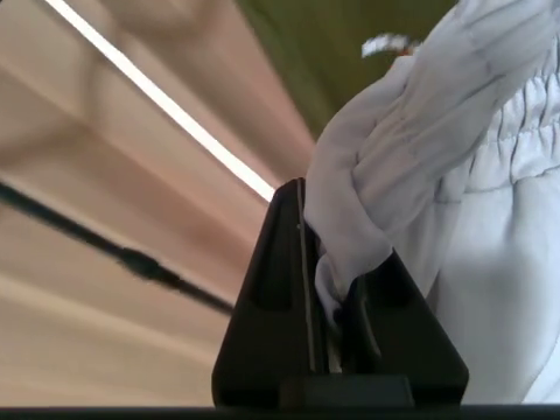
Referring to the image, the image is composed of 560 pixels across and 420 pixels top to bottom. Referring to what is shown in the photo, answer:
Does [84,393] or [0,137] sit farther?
[84,393]

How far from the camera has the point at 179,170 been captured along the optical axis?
664mm

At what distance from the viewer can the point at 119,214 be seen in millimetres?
627

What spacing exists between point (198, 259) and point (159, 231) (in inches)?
4.28

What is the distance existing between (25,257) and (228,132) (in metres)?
0.362

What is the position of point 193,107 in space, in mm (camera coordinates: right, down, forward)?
(-129, -151, 564)

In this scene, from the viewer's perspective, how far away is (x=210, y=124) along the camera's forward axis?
23.43 inches

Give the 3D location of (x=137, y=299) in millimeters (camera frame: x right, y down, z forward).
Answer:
(-288, 180, 769)

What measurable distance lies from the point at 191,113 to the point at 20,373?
23.84 inches

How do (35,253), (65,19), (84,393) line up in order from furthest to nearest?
(84,393) > (35,253) > (65,19)

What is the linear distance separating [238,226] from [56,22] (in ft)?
1.620

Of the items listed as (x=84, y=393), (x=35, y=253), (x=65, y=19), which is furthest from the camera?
(x=84, y=393)

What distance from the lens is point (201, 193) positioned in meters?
0.720

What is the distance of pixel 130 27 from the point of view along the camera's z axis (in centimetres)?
44.6

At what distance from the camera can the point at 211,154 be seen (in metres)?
0.635

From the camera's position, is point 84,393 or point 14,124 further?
point 84,393

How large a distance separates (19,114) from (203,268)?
0.427 meters

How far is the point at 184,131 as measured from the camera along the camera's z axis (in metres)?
0.585

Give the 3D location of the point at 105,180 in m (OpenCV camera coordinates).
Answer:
(-0.269, -0.046, 0.590)

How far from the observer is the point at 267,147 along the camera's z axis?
0.680 meters

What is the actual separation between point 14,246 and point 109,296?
0.204 m

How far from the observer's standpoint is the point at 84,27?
0.427m

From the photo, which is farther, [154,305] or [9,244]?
[154,305]
